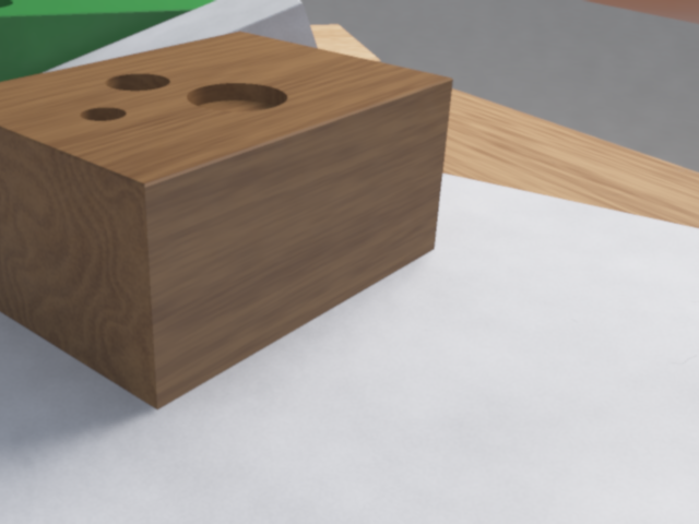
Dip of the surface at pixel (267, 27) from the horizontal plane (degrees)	90°
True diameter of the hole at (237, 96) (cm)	2.7 cm
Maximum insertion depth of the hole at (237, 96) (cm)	0.5 cm
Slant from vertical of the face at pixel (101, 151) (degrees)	90°
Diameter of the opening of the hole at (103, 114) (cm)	1.2 cm
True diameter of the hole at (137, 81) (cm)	1.8 cm
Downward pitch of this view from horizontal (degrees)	27°
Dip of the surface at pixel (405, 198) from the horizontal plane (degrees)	90°
